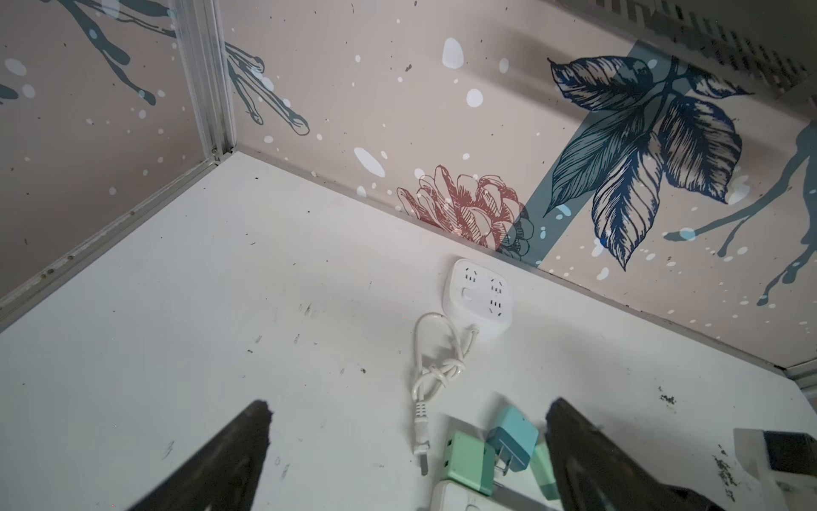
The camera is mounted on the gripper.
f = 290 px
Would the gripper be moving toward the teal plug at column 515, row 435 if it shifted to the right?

yes

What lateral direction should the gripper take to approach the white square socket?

right

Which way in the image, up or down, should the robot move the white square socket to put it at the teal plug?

down

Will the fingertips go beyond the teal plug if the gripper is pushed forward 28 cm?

yes

